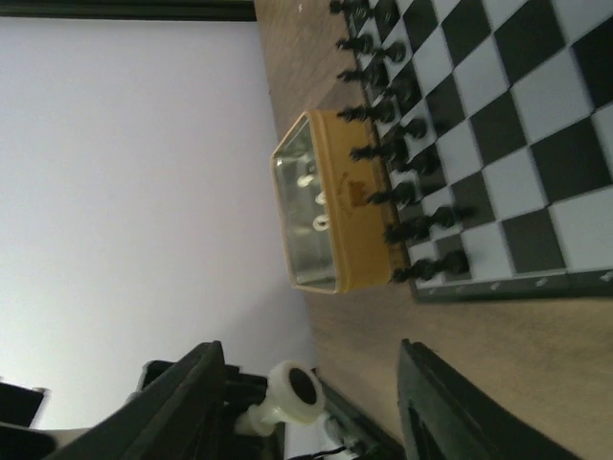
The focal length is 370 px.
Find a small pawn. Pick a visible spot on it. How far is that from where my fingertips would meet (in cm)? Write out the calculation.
Where the fingertips would meet: pixel (310, 364), depth ~ 9.5 cm
Small pawn: pixel (362, 43), depth ~ 30.7 cm
Ahead = object depth - fingertip depth = 30.7 - 9.5 = 21.2 cm
Right of the fingertips ~ 4.6 cm
Down from the fingertips ~ -18.8 cm
Total distance = sqrt(ahead**2 + right**2 + down**2) = sqrt(21.2**2 + 4.6**2 + (-18.8)**2) = 28.7 cm
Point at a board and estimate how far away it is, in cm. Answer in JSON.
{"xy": [511, 76], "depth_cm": 18.7}
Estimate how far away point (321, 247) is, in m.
0.528
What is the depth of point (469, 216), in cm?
23.1
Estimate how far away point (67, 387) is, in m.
0.602
